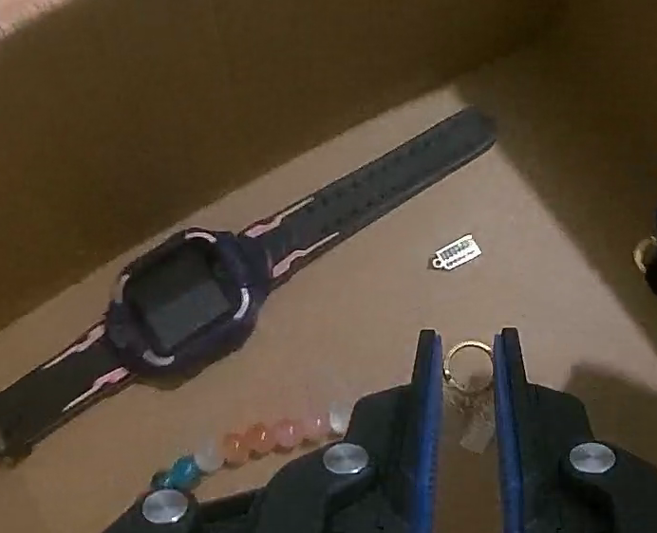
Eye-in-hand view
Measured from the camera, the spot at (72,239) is 0.180 m away.
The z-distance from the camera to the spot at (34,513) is 0.173 m.
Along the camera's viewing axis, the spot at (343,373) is 0.191 m out.
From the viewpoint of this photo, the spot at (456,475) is 0.180 m away.
